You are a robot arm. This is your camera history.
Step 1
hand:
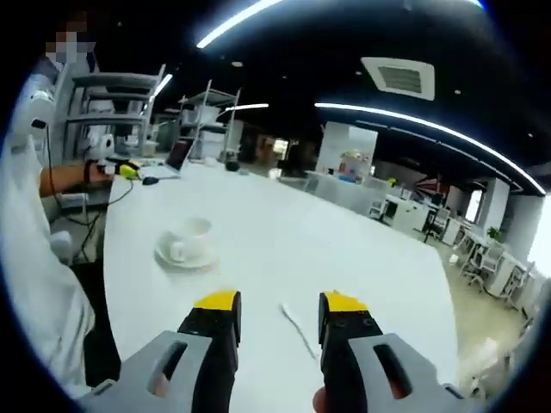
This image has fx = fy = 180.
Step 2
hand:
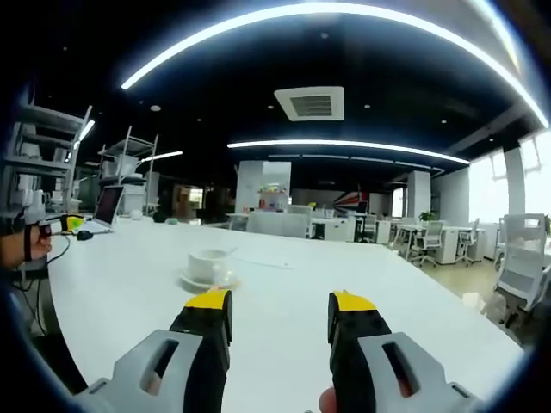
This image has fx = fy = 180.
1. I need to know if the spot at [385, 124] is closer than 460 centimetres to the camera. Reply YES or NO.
YES.
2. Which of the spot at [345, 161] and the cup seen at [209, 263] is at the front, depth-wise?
cup seen at [209, 263]
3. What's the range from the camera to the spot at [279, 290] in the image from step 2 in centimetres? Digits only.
37.7
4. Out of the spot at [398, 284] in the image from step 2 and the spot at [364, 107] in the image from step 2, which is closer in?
spot at [398, 284] in the image from step 2
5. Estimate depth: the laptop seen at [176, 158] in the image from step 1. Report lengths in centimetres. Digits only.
100.2
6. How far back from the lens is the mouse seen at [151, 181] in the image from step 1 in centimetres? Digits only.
72.9
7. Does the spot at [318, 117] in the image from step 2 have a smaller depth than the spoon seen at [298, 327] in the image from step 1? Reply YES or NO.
NO.
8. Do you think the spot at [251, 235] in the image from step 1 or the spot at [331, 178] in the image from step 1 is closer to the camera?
spot at [251, 235] in the image from step 1
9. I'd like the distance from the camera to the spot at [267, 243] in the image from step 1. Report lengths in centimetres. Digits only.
49.0
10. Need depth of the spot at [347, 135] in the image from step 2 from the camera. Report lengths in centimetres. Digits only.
341.5
